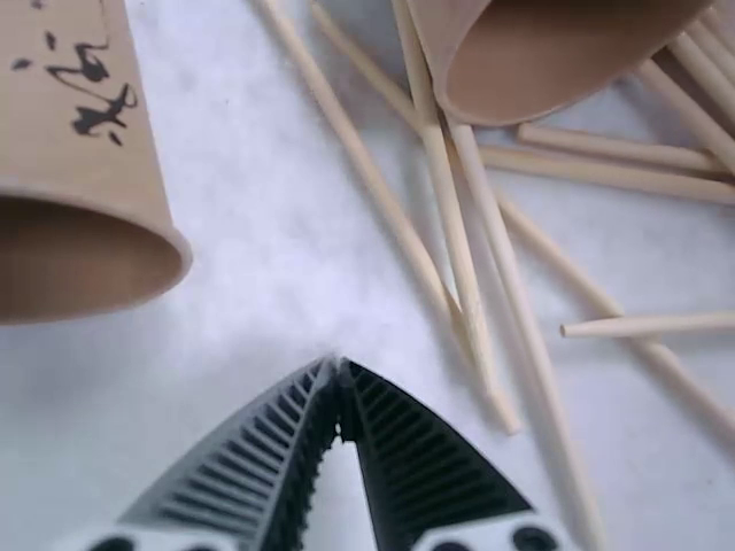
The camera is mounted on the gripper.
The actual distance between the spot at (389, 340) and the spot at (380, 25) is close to 9.1 cm.
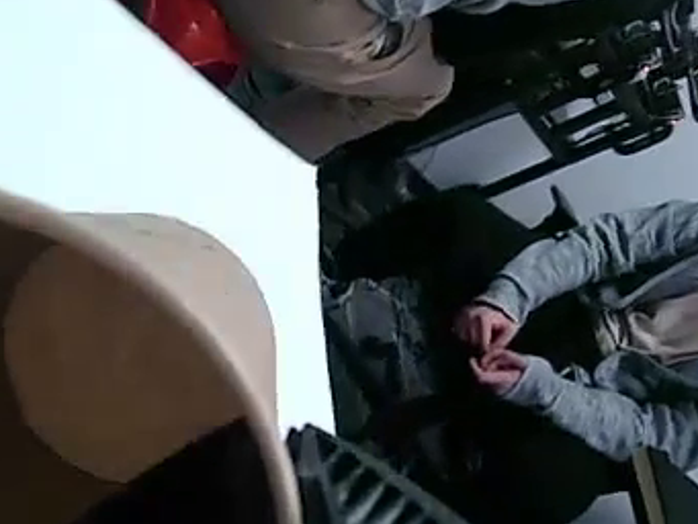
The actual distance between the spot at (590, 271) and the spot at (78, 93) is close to 118.1 cm.
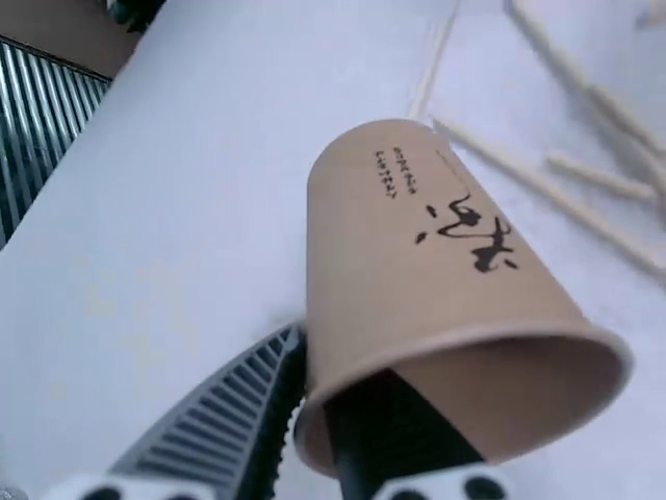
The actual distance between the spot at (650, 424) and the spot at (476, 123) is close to 13.6 cm.
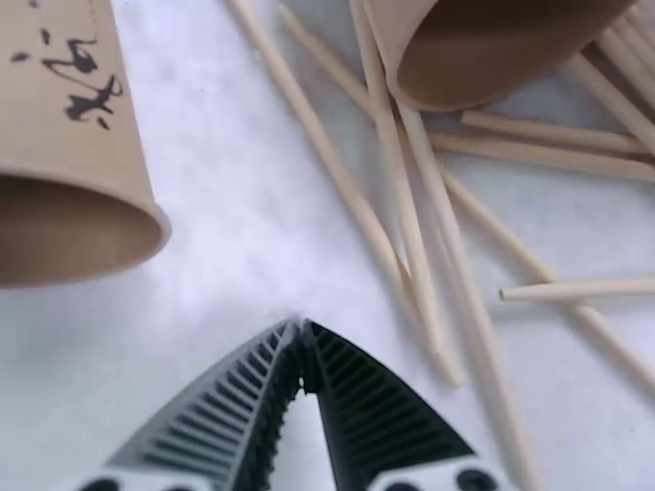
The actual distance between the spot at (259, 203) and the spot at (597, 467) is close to 12.1 cm.
